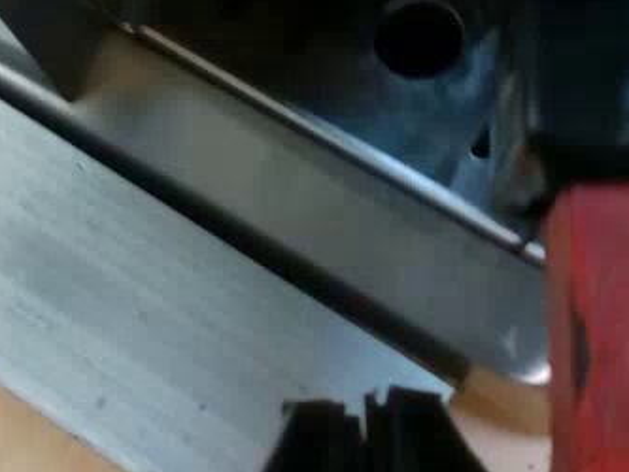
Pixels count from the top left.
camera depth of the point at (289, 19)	24.4 centimetres.
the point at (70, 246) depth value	24.1 centimetres.
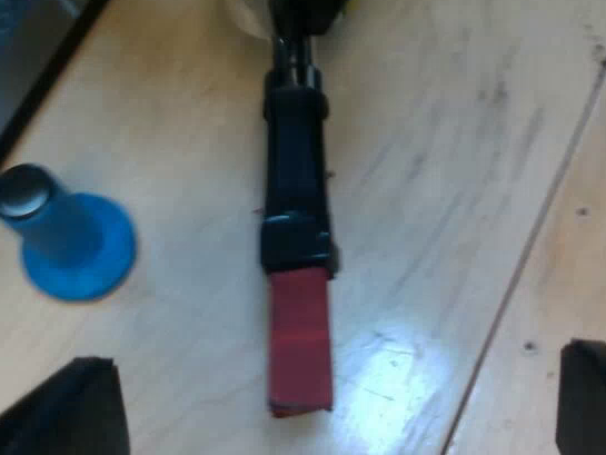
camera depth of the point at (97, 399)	10.7 centimetres.
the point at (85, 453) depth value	10.3 centimetres.
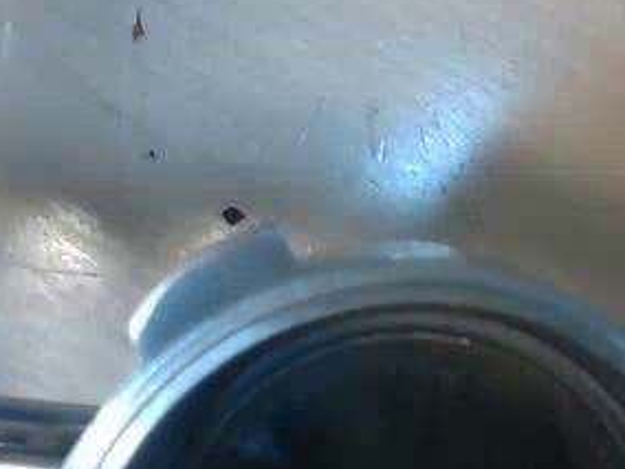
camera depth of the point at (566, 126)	24.3 centimetres.
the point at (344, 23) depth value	24.9 centimetres.
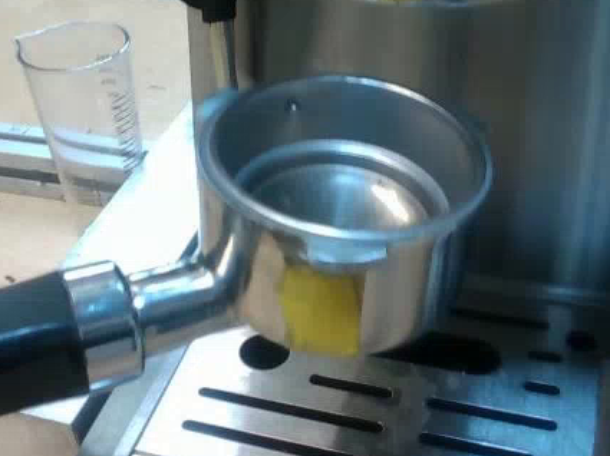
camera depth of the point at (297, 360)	32.3 centimetres.
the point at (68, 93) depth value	40.2 centimetres.
